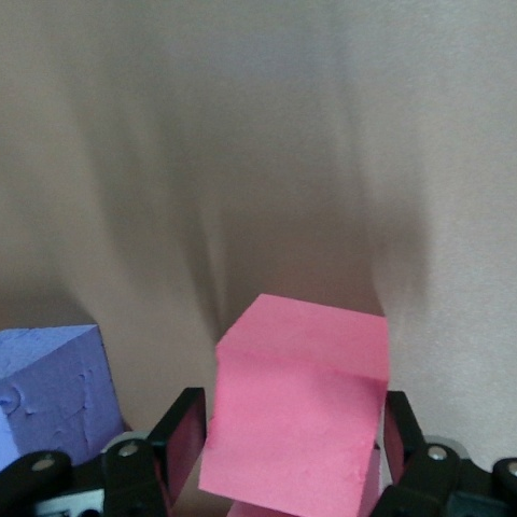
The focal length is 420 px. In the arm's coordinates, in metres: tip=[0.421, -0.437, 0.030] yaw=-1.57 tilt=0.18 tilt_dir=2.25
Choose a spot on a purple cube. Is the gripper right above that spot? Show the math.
Purple cube: at (43, 400)
Going straight down, the gripper lands at: (294, 420)
Offset right in the picture: about -0.110 m
Offset up in the picture: about 0.003 m
Picture right, in the arm's axes = (cos(yaw), sin(yaw)) = (cos(-1.57), sin(-1.57)) = (0.001, -1.000)
Picture up, in the arm's axes = (-sin(yaw), cos(yaw)) = (1.000, 0.001)
Move = offset right * picture right + offset up * picture up = -0.110 * (0.001, -1.000) + 0.003 * (1.000, 0.001) = (0.003, 0.110) m
New position = tip + move = (0.421, -0.437) + (0.003, 0.110) = (0.424, -0.327) m
Distance to move = sqrt(0.003^2 + 0.110^2) = 0.110 m
Lined up (within 0.02 m)? 0.110 >= 0.02, so no
